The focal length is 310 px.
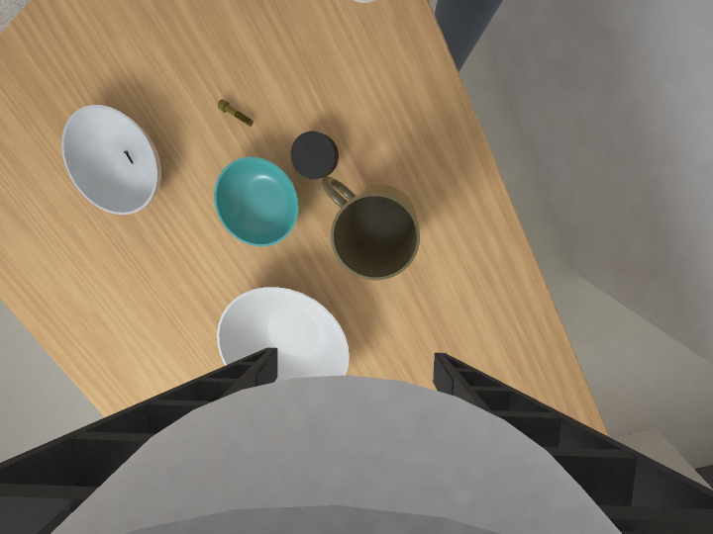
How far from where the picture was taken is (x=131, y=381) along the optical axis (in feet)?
1.79

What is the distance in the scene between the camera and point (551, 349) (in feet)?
1.36

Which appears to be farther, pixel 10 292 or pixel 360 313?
pixel 10 292

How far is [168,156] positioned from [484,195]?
400 mm

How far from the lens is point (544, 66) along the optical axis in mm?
822

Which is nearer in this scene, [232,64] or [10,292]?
[232,64]

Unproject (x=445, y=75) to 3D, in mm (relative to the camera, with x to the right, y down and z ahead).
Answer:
(94, -204, 333)

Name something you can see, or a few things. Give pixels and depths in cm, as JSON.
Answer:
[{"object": "cap", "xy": [314, 155], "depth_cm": 35.7}, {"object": "mug", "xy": [372, 229], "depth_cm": 39.4}, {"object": "bowl", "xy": [255, 202], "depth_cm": 40.4}, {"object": "bolt", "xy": [234, 112], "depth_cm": 36.7}]

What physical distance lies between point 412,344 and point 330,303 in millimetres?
130

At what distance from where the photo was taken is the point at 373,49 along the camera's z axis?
1.099 feet

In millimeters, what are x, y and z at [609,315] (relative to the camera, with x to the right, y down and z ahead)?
(1063, 206, 1313)

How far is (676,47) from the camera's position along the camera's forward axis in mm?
465

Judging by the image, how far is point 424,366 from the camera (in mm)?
451

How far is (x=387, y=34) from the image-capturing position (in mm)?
328

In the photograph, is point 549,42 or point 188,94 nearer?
point 188,94

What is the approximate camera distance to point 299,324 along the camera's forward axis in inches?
17.89

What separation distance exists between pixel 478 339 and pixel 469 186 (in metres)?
0.20

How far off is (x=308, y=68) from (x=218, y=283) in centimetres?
30.6
